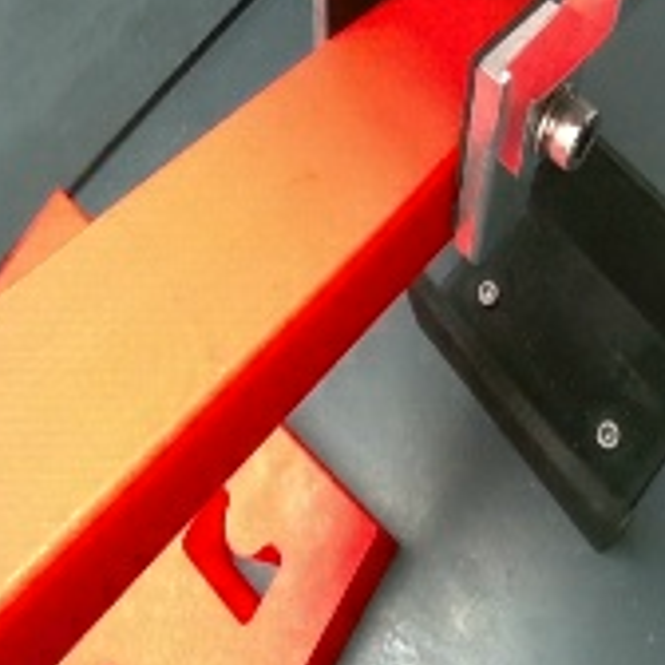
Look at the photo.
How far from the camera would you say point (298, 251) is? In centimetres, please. 12.1 centimetres.
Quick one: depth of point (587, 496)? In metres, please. 0.222 metres.
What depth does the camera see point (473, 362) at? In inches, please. 10.1 inches.
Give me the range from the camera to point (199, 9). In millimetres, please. 400 millimetres.
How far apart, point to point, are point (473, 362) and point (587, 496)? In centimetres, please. 6.0 centimetres.
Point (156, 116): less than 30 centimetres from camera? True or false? False.
